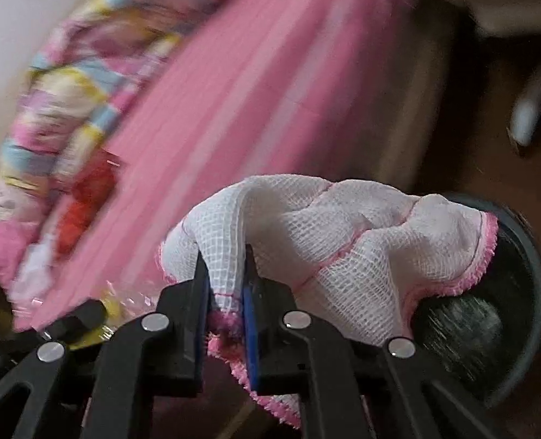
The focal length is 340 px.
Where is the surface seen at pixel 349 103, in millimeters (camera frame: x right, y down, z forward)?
(111, -154, 431)

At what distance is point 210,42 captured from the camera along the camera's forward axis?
63.4 centimetres

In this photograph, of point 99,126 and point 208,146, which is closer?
point 208,146

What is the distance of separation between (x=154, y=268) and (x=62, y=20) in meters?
1.94

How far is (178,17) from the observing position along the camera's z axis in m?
0.77

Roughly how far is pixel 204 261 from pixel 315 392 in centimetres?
5.8

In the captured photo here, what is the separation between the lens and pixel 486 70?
0.69 m

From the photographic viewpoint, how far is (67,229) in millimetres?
531

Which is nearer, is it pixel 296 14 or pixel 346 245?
pixel 346 245

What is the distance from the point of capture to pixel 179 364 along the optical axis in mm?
68

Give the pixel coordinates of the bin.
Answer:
(495,317)

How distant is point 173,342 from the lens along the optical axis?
7.5 centimetres

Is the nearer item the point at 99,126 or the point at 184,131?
the point at 184,131

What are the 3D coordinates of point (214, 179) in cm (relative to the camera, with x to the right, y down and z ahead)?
(-6.7, -4.7, 39.3)

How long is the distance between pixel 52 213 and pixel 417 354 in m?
1.03

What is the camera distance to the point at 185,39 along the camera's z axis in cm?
80.5

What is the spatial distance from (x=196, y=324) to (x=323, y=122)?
1.226 feet

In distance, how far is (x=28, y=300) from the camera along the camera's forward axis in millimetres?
479
